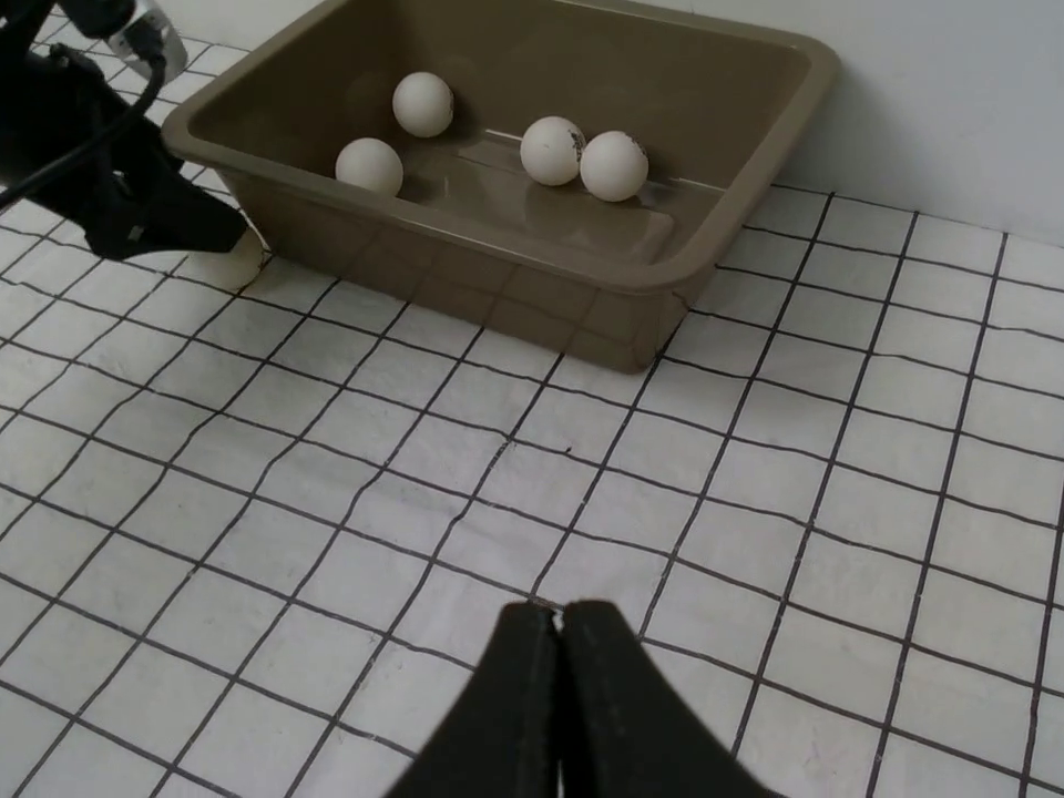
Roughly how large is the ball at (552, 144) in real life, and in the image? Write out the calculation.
Real size ~ 4.0 cm
Endpoints: (543, 184), (559, 118)
Apparent size = sqrt((559 - 543)**2 + (184 - 118)**2) = 68 px
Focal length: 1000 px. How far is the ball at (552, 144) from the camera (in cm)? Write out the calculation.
Depth = focal length * real size / apparent size = 1000 * 4.0 / 68 = 58.8 cm
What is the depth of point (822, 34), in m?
0.551
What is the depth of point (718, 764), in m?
0.080
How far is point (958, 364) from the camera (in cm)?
50.6
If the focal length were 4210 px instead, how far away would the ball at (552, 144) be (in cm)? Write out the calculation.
Depth = focal length * real size / apparent size = 4210 * 4.0 / 68 = 247.6 cm
